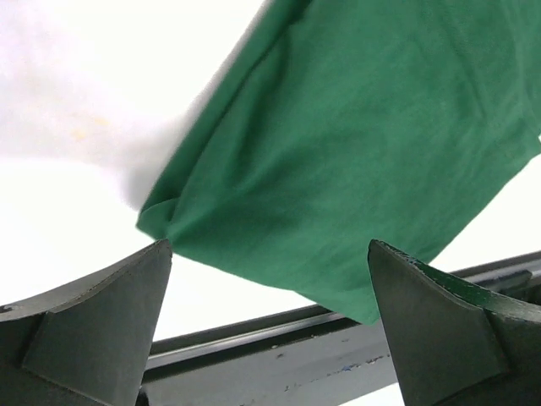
* **farther one between the white worktop at <84, 101> and the dark green t-shirt at <355, 160>:** the dark green t-shirt
* **farther one between the black rail at <254, 363> and the spot at pixel <363, 156>:** the black rail at <254, 363>
* **farther one between the spot at pixel <449, 279> and the spot at pixel <43, 189>:** the spot at pixel <43, 189>
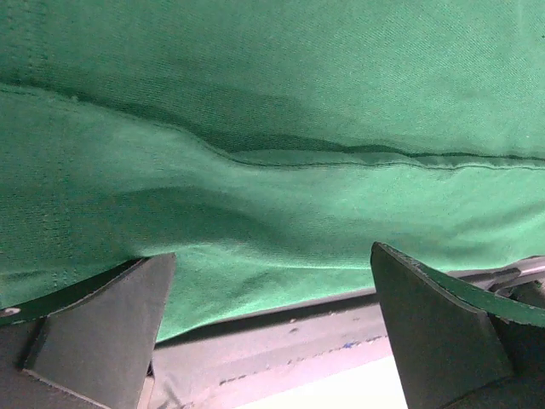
* **farther one between the spot at pixel <338, 177> and the spot at pixel <367, 275>:** the spot at pixel <367, 275>
* **farther one between the green cloth at <272, 171> and the spot at pixel <65, 110>:** the green cloth at <272, 171>
* **farther one between the spot at pixel <497, 318> and the spot at pixel <206, 78>:** the spot at pixel <206, 78>
